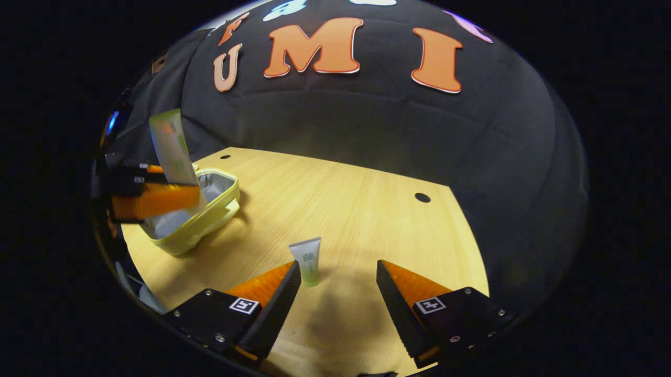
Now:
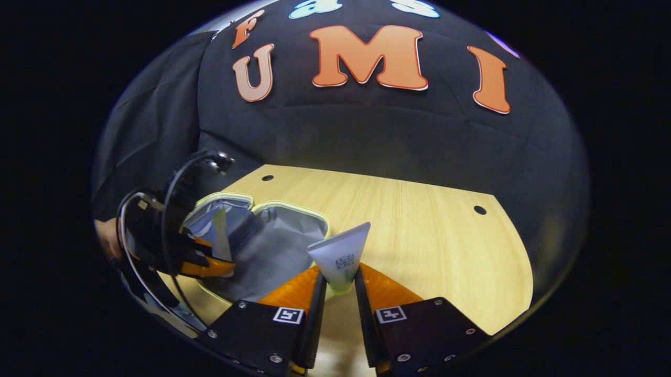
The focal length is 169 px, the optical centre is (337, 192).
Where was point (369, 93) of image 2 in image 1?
[307, 80]
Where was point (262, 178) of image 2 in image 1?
[220, 157]
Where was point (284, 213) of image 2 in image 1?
[217, 179]
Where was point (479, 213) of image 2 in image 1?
[420, 200]
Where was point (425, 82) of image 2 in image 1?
[357, 65]
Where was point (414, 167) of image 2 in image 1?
[351, 149]
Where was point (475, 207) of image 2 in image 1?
[416, 194]
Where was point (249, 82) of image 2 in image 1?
[222, 75]
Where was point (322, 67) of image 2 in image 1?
[271, 61]
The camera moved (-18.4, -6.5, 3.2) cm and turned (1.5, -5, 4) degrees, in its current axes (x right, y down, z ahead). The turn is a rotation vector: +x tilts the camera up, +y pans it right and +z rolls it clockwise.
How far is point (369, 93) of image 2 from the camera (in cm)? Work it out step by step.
Same point in image 1: (307, 80)
Lens distortion: too large to triangulate
Estimated depth ≈ 42.7 cm
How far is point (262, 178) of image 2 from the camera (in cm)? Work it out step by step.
Same point in image 1: (220, 157)
Lens distortion: too large to triangulate
Estimated depth ≈ 68.1 cm
